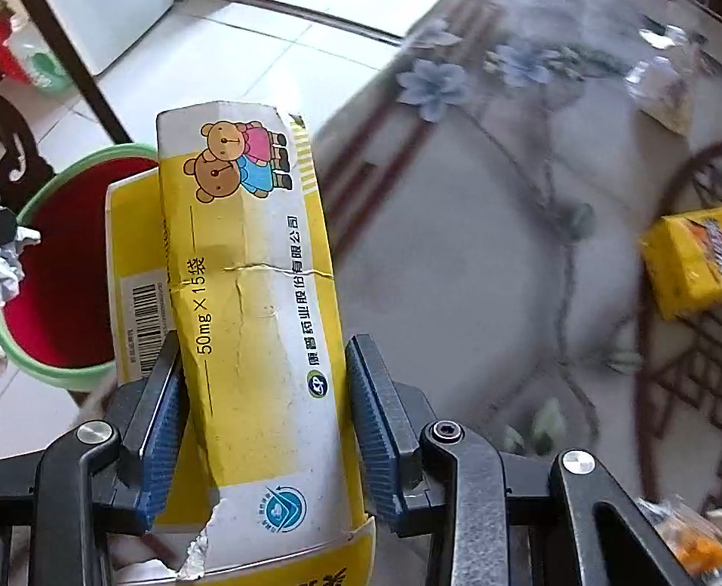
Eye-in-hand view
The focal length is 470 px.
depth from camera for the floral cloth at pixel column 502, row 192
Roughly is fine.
297 mm

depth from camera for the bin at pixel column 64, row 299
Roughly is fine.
463 mm

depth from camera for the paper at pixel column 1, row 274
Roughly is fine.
183 mm

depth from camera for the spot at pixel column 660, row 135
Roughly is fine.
318 mm

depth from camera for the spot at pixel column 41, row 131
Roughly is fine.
1289 mm

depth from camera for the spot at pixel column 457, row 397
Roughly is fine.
252 mm

